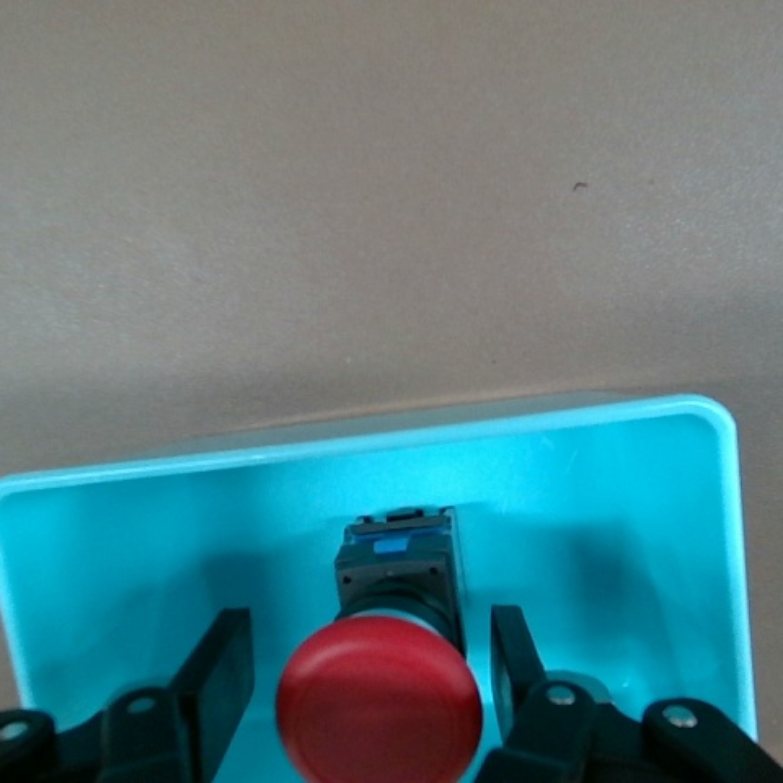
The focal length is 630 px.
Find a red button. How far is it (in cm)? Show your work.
Location: (379, 705)
Endpoints: (278, 699), (478, 699)
Size in pixels = 478 - 278 = 200 px
Physical size ~ 3.7 cm
Distance from the camera = focal length * physical size / size in pixels = 630 * 3.7 / 200 = 11.7 cm
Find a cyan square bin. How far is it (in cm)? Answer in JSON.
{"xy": [599, 522], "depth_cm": 18.1}
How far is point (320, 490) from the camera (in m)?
0.191
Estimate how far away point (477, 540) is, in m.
0.188
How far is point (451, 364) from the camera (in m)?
0.182
